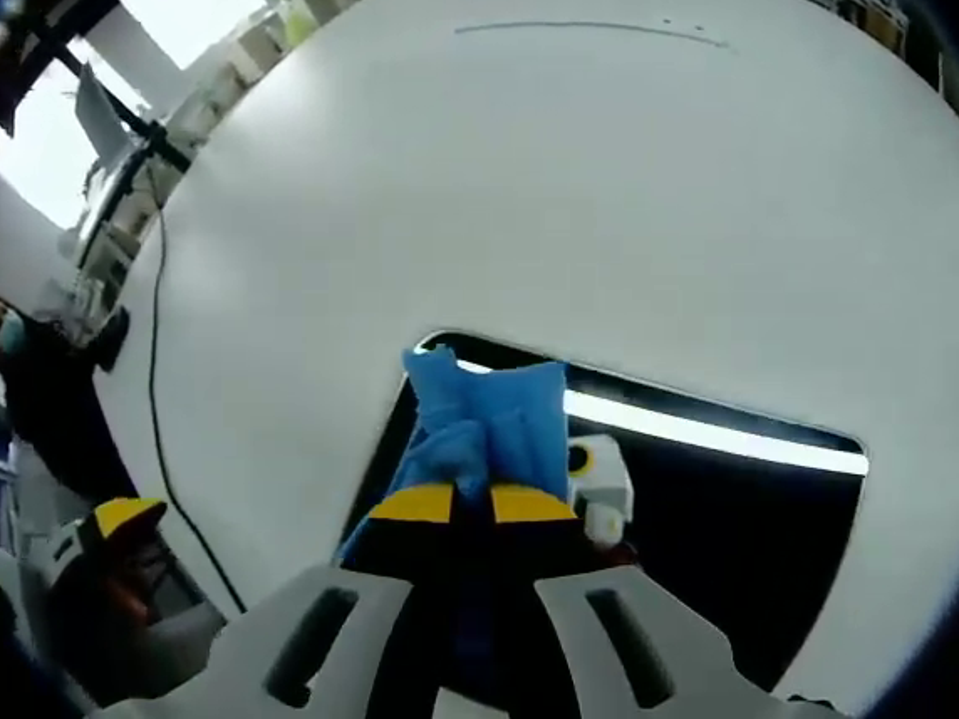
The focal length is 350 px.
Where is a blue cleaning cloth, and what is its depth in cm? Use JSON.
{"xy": [490, 426], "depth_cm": 11.1}
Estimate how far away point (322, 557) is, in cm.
14.0
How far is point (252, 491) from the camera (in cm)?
16.6
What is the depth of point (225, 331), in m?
0.22
